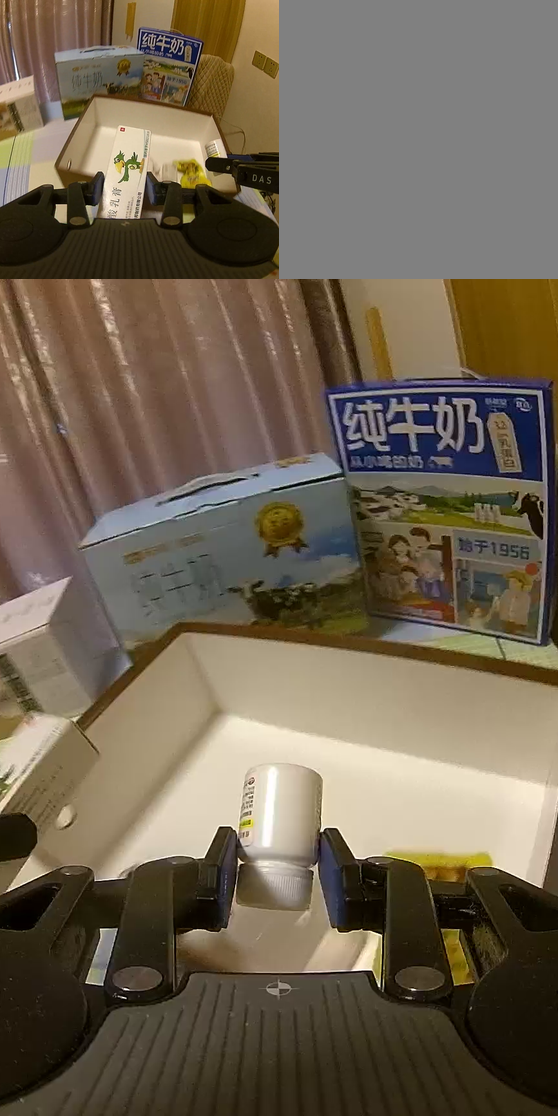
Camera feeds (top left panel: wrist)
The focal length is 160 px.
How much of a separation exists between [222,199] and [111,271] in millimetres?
70

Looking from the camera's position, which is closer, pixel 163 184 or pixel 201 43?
pixel 163 184

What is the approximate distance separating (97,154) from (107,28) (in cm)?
111.9

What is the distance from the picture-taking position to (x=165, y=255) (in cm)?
4.4

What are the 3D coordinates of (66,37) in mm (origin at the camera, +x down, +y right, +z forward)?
(-806, -555, 974)

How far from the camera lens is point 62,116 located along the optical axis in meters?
0.500

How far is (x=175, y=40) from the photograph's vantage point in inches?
18.19

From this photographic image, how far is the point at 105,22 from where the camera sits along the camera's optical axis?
99.5cm

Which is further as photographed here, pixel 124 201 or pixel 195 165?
pixel 195 165

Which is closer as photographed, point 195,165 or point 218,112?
point 195,165

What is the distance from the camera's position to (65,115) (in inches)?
18.65

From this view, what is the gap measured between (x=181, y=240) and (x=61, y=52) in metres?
0.538

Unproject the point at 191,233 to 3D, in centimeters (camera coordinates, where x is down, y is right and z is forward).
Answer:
(3.7, 2.1, 5.3)

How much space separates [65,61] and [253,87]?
93.4cm

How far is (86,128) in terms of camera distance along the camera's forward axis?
39.2cm

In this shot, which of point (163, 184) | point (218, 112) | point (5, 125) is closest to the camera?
point (163, 184)

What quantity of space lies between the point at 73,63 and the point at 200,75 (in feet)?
1.968

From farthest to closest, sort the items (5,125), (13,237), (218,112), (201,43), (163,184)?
(218,112) → (201,43) → (5,125) → (163,184) → (13,237)

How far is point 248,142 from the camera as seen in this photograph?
85.3 cm

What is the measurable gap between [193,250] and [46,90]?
151.3 centimetres

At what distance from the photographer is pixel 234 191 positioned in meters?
0.252

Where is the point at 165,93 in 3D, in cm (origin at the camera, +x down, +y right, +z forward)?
(-18.3, 10.5, 61.2)

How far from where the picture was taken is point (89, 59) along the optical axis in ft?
1.267
